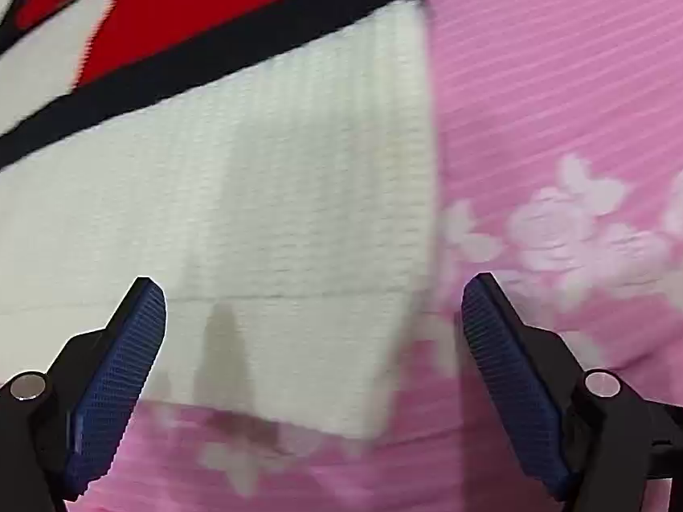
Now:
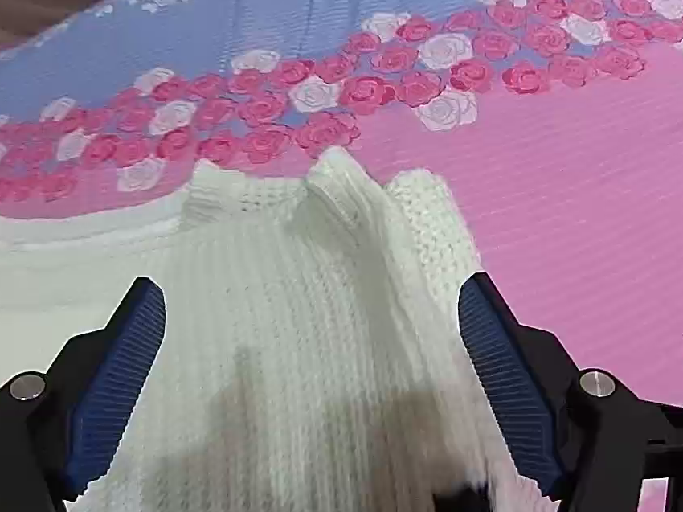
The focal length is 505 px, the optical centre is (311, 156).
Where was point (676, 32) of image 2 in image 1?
out of view
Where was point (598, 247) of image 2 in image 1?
out of view
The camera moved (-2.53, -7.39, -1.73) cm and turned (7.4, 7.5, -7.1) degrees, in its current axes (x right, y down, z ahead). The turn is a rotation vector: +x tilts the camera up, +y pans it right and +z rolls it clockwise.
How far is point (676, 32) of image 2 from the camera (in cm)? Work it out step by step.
Match in image 1: out of view, so can't triangulate
Depth by eye ≈ 26.9 cm
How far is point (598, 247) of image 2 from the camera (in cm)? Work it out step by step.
Match in image 1: out of view, so can't triangulate
Depth by eye ≈ 18.9 cm
